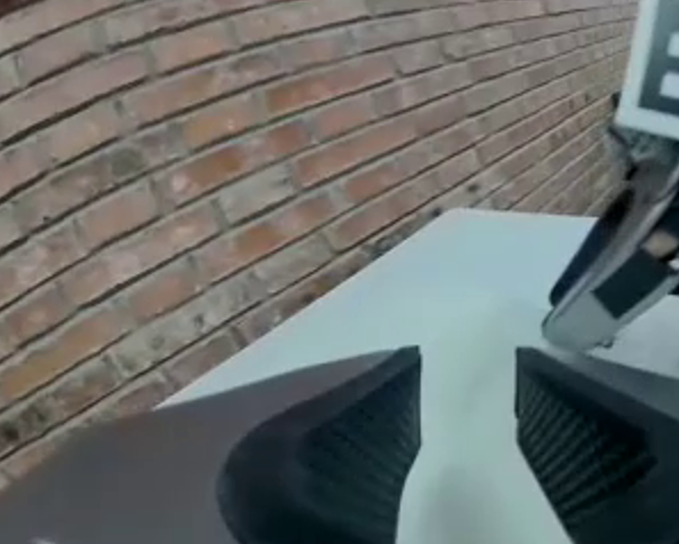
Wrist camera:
From the viewpoint of this photo, the spot at 433,270 is 44.1 cm away.
From the viewpoint of this photo, the spot at 417,154 is 61.5 cm away.
The spot at 483,453 appears at a camera distance of 20.8 cm.
Looking through the camera, the spot at 414,124 is about 59.8 cm away.
